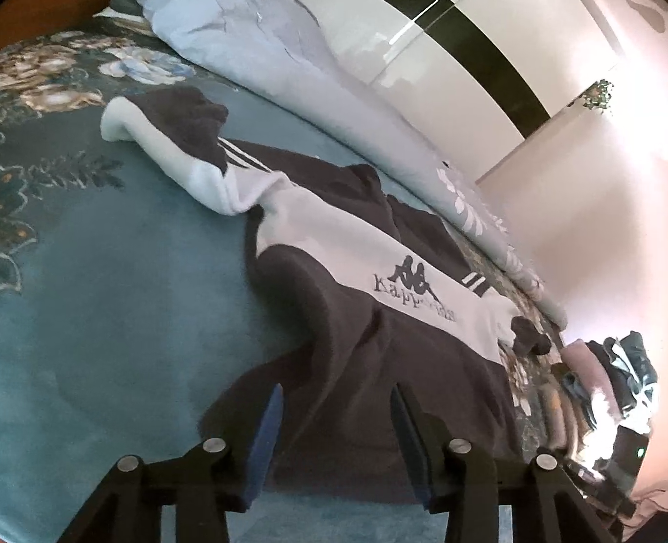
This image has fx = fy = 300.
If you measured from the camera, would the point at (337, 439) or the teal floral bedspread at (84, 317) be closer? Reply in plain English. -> The teal floral bedspread at (84, 317), I think.
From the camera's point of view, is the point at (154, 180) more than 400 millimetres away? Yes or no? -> No
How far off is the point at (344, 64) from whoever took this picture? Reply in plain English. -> 1461 millimetres or so.
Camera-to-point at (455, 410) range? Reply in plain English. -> Its depth is about 255 millimetres.
